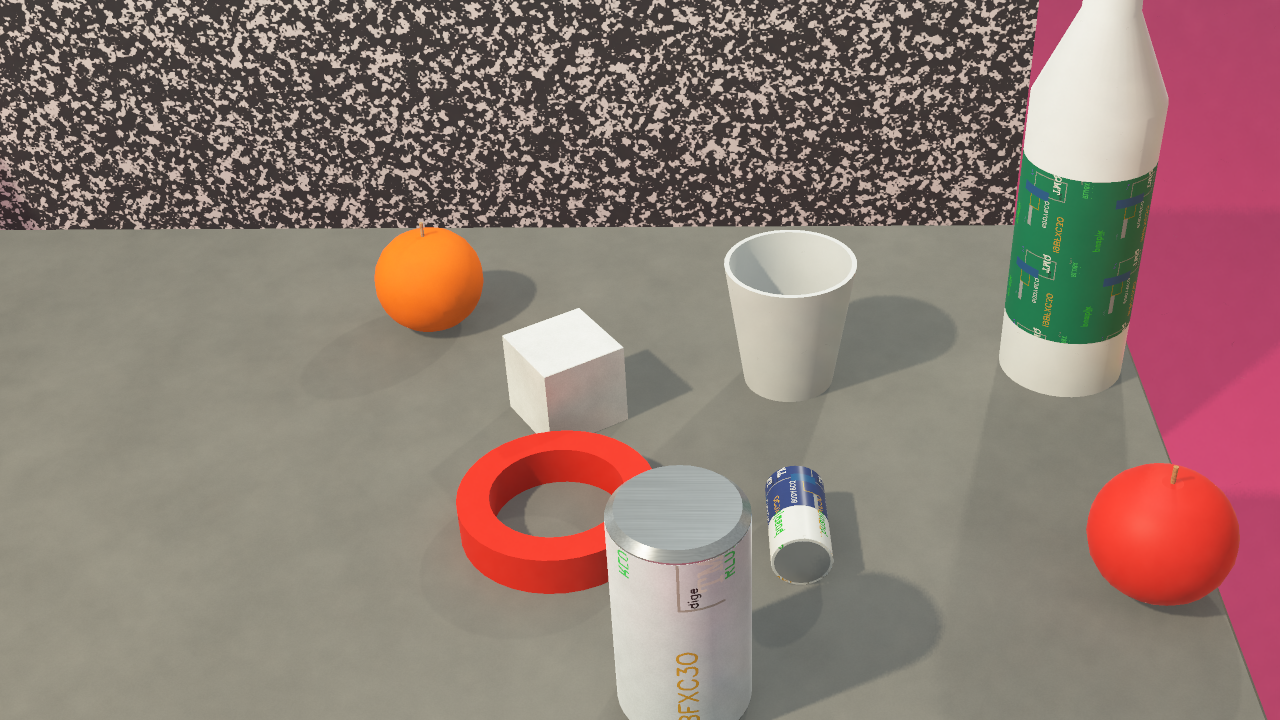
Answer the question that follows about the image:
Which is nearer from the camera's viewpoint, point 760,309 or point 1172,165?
point 760,309

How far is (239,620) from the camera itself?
2.510 feet

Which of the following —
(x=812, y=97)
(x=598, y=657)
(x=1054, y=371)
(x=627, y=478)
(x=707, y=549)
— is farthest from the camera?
(x=812, y=97)

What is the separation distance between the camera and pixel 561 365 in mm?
852

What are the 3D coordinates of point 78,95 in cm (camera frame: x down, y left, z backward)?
(-26.1, 55.3, -141.5)

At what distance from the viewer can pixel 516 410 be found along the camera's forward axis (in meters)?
0.905

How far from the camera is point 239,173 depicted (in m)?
1.453

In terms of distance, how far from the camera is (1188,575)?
0.706 metres

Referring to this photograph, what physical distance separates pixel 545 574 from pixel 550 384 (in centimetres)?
13.1

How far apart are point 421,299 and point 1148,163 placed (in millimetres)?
458

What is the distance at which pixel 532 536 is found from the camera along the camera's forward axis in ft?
2.539

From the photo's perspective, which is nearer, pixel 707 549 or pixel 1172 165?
pixel 707 549

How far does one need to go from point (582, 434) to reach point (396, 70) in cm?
65.1

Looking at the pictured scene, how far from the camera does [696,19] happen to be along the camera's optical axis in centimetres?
132.6

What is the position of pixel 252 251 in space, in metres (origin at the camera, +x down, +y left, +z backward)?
(-0.083, 0.295, -1.091)

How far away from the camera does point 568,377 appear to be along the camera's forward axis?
0.853 meters

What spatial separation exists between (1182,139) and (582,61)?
1.655 metres
